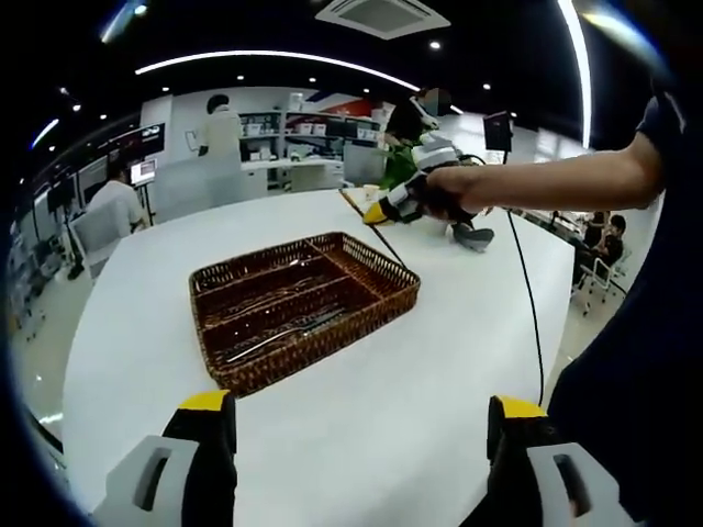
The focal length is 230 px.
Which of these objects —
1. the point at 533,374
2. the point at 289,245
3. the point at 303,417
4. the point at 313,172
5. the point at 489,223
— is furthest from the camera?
the point at 313,172

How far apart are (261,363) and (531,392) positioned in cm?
37.5

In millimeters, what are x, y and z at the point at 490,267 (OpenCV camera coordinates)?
(354, -41, 583)

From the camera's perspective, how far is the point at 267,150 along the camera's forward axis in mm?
3192

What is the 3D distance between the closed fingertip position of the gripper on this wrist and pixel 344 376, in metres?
0.171

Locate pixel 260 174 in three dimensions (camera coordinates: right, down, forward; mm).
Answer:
(-1060, -1110, 2031)

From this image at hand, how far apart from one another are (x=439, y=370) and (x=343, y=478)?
0.193 m

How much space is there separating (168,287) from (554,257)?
1335 millimetres

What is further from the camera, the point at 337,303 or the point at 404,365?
the point at 337,303

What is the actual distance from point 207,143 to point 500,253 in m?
2.253

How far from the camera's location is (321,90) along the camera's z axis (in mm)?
3057

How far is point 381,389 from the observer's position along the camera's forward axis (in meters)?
0.267

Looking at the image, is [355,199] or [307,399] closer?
[307,399]

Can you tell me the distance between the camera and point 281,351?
0.242 m

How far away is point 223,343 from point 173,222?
30.33 inches

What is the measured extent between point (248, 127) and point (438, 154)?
13.089 ft

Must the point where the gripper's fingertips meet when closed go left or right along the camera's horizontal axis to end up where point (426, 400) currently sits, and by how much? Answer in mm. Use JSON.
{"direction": "right", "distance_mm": 80}

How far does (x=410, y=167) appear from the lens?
616 millimetres

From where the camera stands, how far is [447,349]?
33.0 cm

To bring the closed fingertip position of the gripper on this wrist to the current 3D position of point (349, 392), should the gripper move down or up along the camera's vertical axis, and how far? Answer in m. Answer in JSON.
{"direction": "down", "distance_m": 0.083}

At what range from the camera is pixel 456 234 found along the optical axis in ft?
2.296

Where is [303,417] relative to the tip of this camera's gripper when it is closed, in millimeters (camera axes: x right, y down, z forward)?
(-65, 102, 98)

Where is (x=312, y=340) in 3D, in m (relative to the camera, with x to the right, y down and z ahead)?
(-0.062, 0.071, 0.268)

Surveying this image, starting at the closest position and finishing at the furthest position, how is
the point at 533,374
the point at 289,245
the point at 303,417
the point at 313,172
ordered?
1. the point at 303,417
2. the point at 533,374
3. the point at 289,245
4. the point at 313,172

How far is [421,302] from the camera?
0.421 meters

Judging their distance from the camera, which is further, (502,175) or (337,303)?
(337,303)

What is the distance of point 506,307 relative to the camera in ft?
1.414
